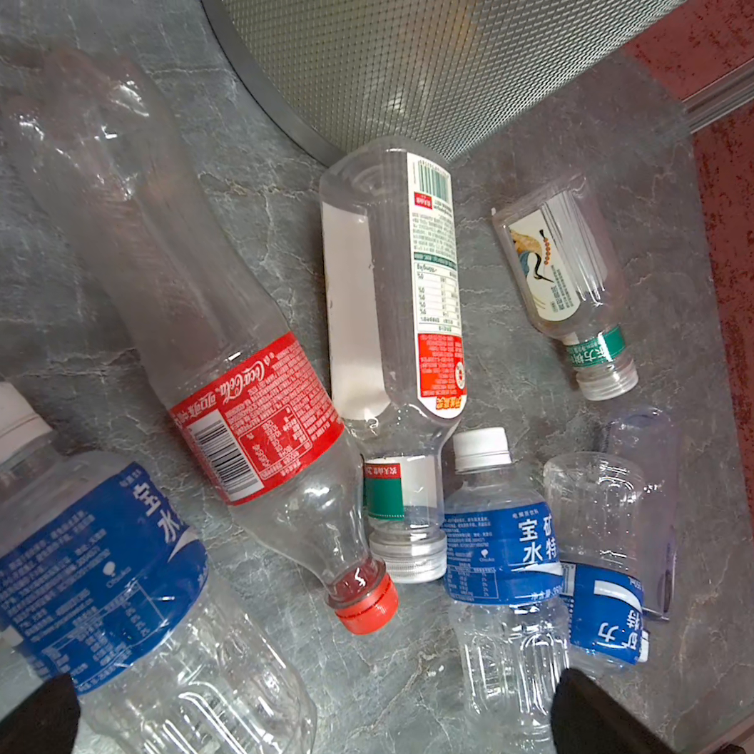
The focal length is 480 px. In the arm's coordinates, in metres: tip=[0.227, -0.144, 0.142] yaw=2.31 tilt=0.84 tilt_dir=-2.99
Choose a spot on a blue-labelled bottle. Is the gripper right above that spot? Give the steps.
Blue-labelled bottle: pixel (94, 563)
Going straight down, the gripper lands at: (188, 637)
Error right in the picture ~ -0.029 m
Error up in the picture ~ 0.023 m
Picture right, in the arm's axes = (cos(yaw), sin(yaw)) = (cos(2.31), sin(2.31)) = (-0.674, 0.739)
Picture up, in the arm's axes = (-sin(yaw), cos(yaw)) = (-0.739, -0.674)
Move = error right * picture right + error up * picture up = -0.029 * (-0.674, 0.739) + 0.023 * (-0.739, -0.674) = (0.003, -0.037) m
Target = tip + move = (0.227, -0.144) + (0.003, -0.037) = (0.230, -0.181) m
Length of the move = sqrt(0.003**2 + (-0.037)**2) = 0.037 m
Lined up (within 0.02 m)? 0.037 >= 0.02, so no
